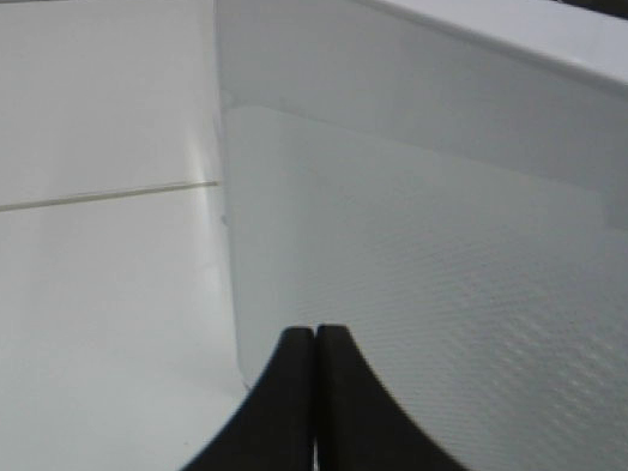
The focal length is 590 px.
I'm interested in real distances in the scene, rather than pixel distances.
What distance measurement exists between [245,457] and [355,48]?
120mm

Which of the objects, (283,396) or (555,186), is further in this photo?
(555,186)

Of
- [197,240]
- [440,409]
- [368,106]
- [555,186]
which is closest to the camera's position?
[555,186]

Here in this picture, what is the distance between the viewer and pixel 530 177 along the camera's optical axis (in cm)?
13.2

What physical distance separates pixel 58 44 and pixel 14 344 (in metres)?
0.543

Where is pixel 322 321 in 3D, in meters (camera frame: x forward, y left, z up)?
(0.238, -0.004, -0.035)

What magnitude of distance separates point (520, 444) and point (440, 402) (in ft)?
0.099

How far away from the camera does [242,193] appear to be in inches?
10.02

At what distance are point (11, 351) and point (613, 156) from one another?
38.3 centimetres

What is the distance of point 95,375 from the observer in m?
0.372

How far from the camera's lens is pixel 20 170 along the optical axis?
21.91 inches

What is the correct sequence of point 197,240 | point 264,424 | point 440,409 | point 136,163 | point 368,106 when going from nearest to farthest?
point 264,424, point 368,106, point 440,409, point 197,240, point 136,163

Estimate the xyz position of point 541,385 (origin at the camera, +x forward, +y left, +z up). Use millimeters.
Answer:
(155, -59, -39)

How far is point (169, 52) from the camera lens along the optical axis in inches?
30.59

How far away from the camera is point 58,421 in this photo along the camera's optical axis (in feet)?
1.140

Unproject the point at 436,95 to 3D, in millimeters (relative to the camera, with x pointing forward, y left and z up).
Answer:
(145, -30, 35)

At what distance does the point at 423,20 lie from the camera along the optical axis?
13.9cm

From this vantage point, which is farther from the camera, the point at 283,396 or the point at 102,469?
the point at 102,469

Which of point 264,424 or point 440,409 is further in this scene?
point 440,409

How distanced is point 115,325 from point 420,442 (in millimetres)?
360

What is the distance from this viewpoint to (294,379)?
0.095 m

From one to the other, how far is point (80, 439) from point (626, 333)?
0.995ft

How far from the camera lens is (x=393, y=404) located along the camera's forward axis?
0.285 feet
